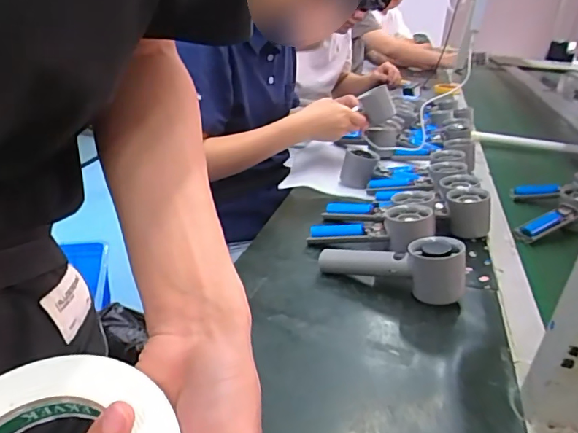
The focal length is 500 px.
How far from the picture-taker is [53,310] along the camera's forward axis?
0.35 meters

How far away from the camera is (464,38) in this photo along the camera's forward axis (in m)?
2.02

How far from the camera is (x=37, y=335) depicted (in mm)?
339

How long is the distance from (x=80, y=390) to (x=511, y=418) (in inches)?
12.61

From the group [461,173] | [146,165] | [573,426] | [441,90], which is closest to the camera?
[146,165]

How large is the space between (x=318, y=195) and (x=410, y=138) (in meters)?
0.34

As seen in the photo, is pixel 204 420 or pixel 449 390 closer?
pixel 204 420

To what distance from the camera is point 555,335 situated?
0.36 meters

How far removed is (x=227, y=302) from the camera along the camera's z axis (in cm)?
26.1

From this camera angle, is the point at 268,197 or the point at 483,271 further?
the point at 268,197

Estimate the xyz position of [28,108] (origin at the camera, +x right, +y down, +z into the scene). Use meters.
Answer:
(-0.128, -0.053, 0.244)

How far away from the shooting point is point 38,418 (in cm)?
23.5

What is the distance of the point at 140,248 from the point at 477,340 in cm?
35.2

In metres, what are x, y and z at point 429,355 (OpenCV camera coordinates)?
(0.131, 0.129, 0.461)

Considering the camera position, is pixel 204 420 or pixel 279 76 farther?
pixel 279 76

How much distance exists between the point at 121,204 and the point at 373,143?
2.429ft

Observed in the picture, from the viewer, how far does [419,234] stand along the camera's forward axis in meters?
0.58

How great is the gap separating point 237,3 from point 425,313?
358 mm

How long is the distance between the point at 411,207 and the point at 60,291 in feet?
1.37

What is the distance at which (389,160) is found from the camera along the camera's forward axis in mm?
1011

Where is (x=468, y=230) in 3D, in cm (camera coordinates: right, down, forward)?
(24.8, 2.0, 68.2)

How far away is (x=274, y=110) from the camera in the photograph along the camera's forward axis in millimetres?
1025

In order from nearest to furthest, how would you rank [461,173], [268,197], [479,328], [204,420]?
[204,420], [479,328], [461,173], [268,197]
